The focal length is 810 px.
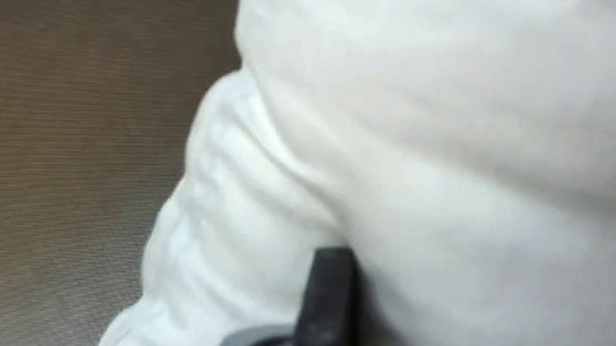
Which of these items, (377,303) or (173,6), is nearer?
(377,303)

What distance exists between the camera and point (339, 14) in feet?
0.49

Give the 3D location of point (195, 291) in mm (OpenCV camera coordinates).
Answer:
(-23, 25, 175)

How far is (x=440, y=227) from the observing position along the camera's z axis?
14.6cm

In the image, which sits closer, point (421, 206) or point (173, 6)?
point (421, 206)

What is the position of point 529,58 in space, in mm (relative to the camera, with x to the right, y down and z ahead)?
(38, -19, 134)

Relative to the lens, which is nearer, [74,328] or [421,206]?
[421,206]

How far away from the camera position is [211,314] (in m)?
0.17

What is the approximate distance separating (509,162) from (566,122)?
12mm

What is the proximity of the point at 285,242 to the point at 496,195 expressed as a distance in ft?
0.14

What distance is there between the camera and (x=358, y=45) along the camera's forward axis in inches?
5.83

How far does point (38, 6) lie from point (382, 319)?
26.5 centimetres

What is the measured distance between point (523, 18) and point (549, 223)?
0.04 m

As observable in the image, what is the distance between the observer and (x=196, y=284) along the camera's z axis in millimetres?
175

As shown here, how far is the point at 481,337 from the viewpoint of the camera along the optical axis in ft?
0.48

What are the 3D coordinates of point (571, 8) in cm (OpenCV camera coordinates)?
(4.4, -2.7, 13.2)

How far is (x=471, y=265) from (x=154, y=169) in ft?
0.70

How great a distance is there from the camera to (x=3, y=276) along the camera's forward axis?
36.3 cm

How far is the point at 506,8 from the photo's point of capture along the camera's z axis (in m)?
0.14

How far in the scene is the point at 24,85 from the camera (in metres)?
0.36
